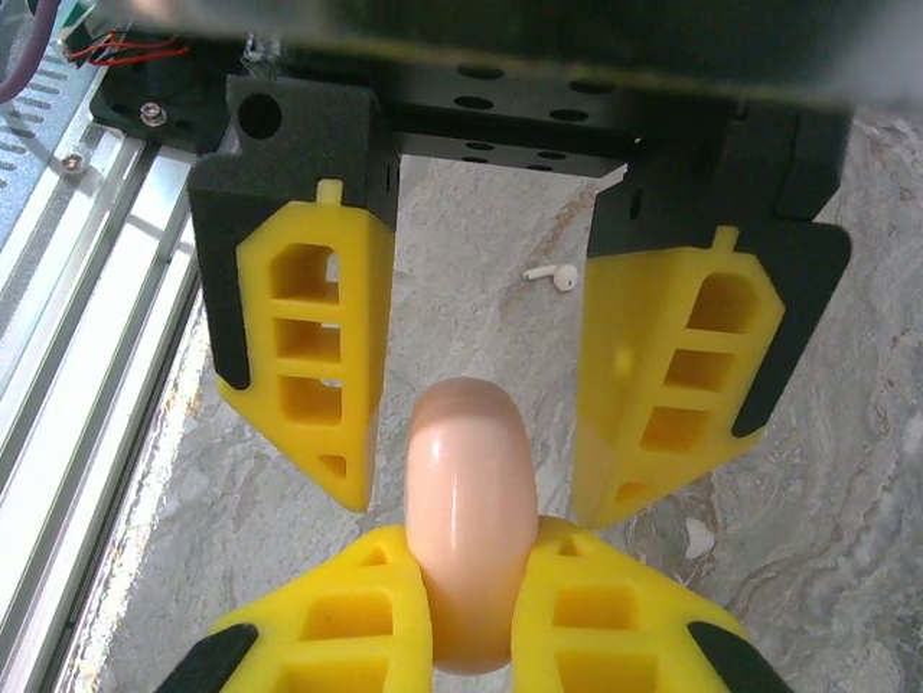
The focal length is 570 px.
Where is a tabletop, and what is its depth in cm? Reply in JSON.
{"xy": [866, 363], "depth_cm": 37.5}
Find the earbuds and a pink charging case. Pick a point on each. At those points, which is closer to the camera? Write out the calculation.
Earbuds: at (555, 273), depth ≈ 34.6 cm
Pink charging case: at (465, 462), depth ≈ 8.3 cm
Compare the depths: 8.3 < 34.6
Answer: pink charging case
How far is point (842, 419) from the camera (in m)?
0.35
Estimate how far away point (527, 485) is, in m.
0.09
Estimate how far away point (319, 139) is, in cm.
7.7
